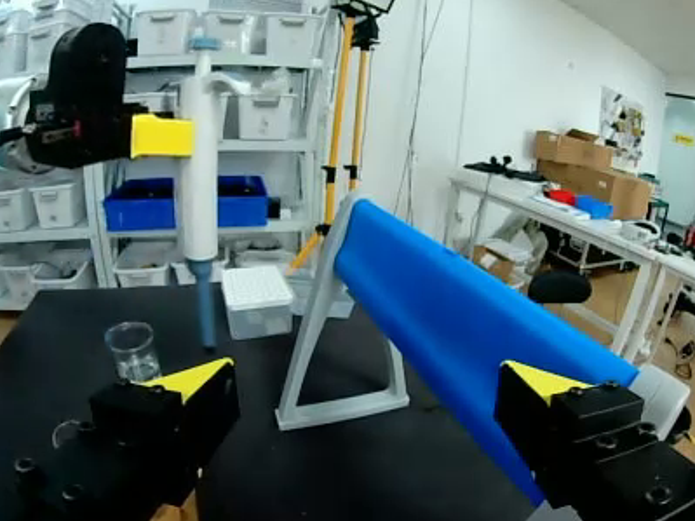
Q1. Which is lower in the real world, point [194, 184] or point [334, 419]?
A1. point [334, 419]

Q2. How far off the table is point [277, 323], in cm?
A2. 1.8

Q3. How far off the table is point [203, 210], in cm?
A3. 27.6

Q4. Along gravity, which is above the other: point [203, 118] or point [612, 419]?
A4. point [203, 118]

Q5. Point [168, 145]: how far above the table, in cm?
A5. 32.1

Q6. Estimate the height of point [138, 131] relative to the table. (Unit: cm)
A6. 33.0

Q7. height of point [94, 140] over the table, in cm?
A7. 32.5

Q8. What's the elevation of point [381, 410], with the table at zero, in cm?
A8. 0.0

